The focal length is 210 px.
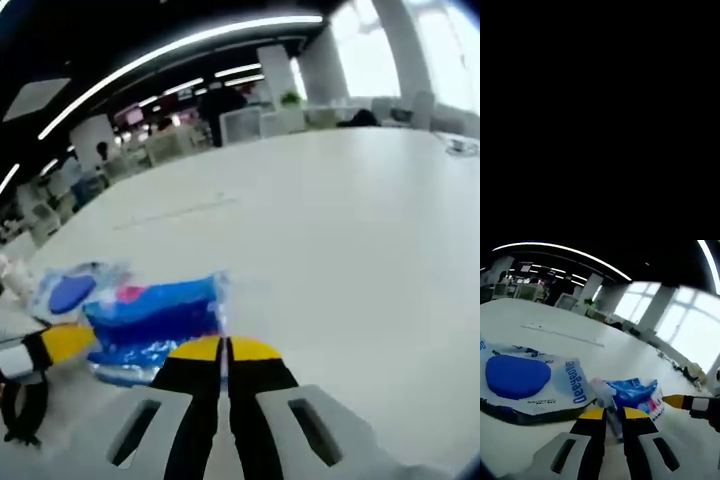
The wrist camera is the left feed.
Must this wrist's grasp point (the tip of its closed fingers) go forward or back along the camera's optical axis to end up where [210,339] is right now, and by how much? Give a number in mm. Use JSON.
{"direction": "back", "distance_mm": 29}

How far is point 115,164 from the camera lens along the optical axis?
2408 millimetres

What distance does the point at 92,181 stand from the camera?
2849mm

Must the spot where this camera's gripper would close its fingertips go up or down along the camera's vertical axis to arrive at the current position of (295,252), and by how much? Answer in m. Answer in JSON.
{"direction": "up", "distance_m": 0.045}

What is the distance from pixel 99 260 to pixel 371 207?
431 millimetres

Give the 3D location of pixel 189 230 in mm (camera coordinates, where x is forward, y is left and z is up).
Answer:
(308, 75, 14)

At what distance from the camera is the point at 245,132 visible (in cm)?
182.8

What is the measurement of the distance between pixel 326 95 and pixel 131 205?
195.89 inches

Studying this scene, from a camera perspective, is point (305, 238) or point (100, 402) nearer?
point (100, 402)

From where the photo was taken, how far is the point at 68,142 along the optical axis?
350.9cm

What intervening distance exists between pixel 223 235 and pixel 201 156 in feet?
2.15

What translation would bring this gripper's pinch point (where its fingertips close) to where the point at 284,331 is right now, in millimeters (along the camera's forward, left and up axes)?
(17, -34, -9)

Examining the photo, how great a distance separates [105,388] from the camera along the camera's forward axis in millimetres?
118

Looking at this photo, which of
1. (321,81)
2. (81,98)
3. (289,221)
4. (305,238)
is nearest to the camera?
(305,238)

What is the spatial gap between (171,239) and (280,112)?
125.40 inches

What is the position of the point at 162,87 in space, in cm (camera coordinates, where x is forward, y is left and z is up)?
(374.1, 170.2, 358.0)

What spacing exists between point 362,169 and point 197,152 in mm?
2112

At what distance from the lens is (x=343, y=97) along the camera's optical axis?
3137mm

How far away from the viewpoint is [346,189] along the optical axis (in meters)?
0.30

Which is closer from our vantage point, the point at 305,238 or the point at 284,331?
the point at 284,331

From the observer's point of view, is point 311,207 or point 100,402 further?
point 311,207

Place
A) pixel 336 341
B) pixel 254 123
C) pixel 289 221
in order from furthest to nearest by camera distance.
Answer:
1. pixel 254 123
2. pixel 289 221
3. pixel 336 341

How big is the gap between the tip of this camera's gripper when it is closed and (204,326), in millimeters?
29

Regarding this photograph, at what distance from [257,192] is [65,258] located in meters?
0.44

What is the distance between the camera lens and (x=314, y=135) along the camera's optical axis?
0.70 m

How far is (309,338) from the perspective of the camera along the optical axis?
0.438ft

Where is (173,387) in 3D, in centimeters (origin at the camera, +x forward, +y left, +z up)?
(5.8, 2.2, -5.2)
